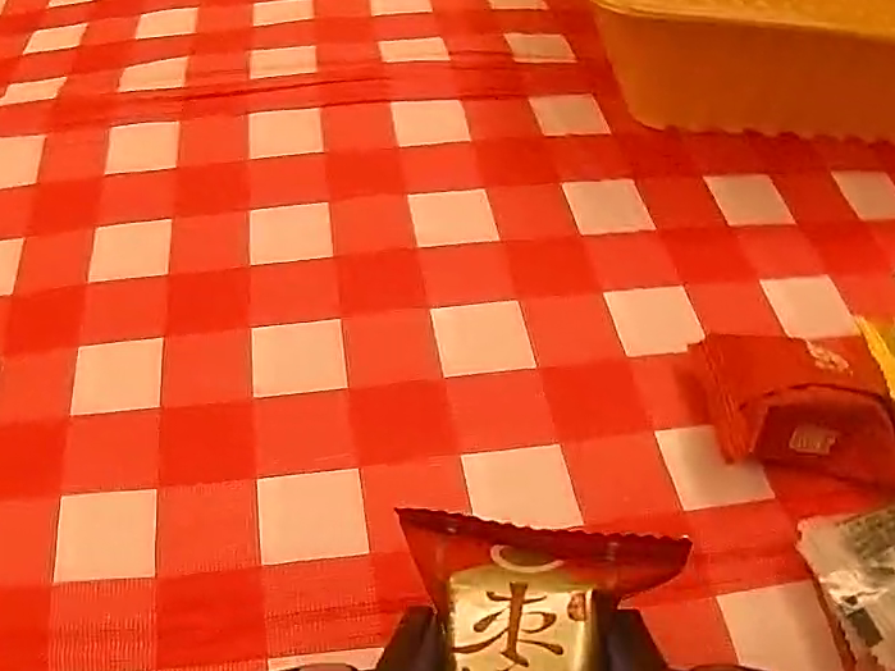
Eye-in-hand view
If you read the photo like a line of Hebrew text, does the red checkered cloth seen at (263, 220) come before or after the middle? After
From the viewpoint of someone looking out from the camera, is the red snack packet seen at (809, 405) on their left or right? Right
To drop the red checkered cloth seen at (263, 220) out of the shot soonest, which way should the camera pan, left or right? Right
